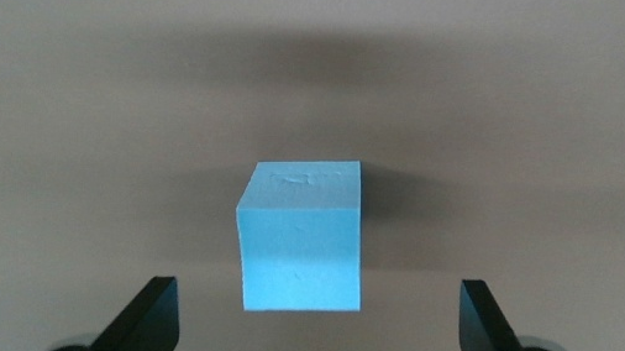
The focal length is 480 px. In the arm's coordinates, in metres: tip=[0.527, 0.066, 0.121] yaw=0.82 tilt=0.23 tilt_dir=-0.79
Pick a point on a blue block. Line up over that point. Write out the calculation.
Blue block: pixel (299, 208)
Spot straight below the gripper: (327, 219)
Offset right in the image ≈ -0.012 m
Offset up in the image ≈ 0.004 m
Image right, in the arm's axes = (cos(yaw), sin(yaw)) = (cos(0.82), sin(0.82)) = (0.682, 0.731)
Image up, in the arm's axes = (-sin(yaw), cos(yaw)) = (-0.731, 0.682)
Move = offset right × image right + offset up × image up = -0.012 × (0.682, 0.731) + 0.004 × (-0.731, 0.682) = (-0.011, -0.006) m
Target = tip + move = (0.527, 0.066) + (-0.011, -0.006) = (0.516, 0.060) m
Distance to move = √((-0.011)² + (-0.006)²) = 0.013 m
Lined up already (within 0.02 m)? 0.013 < 0.02, so yes
